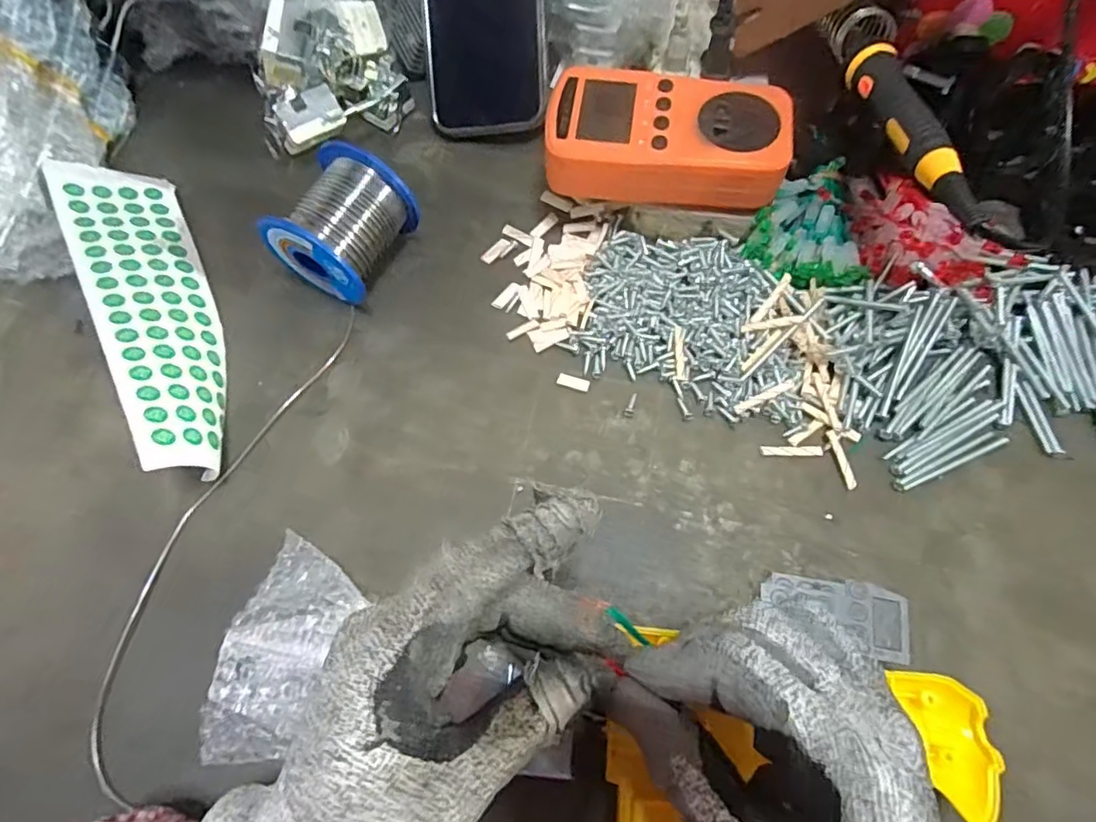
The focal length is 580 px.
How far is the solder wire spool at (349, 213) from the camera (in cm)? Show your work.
Edge pixels: (386, 164), (299, 276)
Actual size: about 8.1 cm
Size in the image = sqrt((386 - 299)^2 + (276 - 164)^2) = 142 px
Distance from the camera = focal length * actual size / size in the image = 580 * 8.1 / 142 = 33.1 cm
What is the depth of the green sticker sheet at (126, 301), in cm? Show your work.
Edge pixels: (101, 166), (209, 480)
Actual size: about 18.3 cm
Size in the image = sqrt((209 - 101)^2 + (480 - 166)^2) = 332 px
Distance from the camera = focal length * actual size / size in the image = 580 * 18.3 / 332 = 32.0 cm
